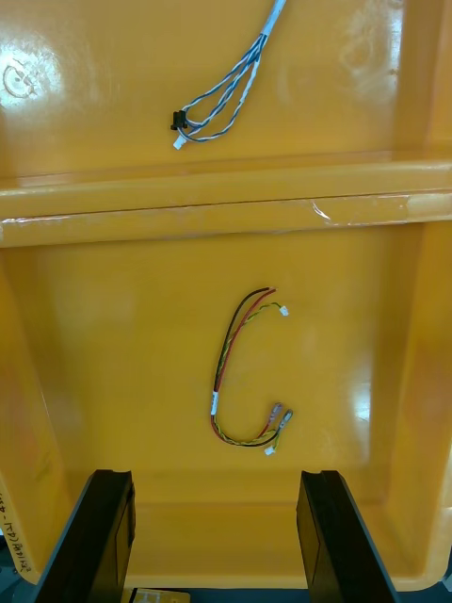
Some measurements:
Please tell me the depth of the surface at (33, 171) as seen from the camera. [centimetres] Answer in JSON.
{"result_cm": 25.0}
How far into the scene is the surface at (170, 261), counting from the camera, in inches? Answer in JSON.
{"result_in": 10.6}
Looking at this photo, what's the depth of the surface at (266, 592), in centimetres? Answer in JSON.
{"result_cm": 31.6}
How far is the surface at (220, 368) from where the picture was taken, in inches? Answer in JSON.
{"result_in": 11.8}
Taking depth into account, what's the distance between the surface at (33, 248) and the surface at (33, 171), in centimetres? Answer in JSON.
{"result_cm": 5.4}
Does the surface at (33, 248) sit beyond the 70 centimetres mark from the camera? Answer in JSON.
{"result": false}
